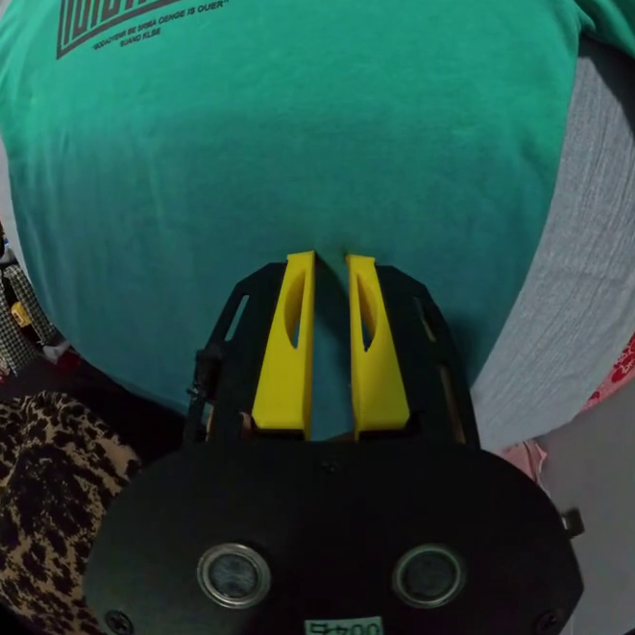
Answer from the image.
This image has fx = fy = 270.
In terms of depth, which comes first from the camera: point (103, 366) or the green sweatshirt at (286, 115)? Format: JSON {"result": "green sweatshirt at (286, 115)"}
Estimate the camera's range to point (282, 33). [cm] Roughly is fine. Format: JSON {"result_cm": 10}
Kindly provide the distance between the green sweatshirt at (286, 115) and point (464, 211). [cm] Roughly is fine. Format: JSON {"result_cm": 13}
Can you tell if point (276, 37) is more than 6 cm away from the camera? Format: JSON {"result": true}
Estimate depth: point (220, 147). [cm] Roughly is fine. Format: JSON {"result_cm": 15}
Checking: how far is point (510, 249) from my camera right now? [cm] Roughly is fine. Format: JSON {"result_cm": 15}
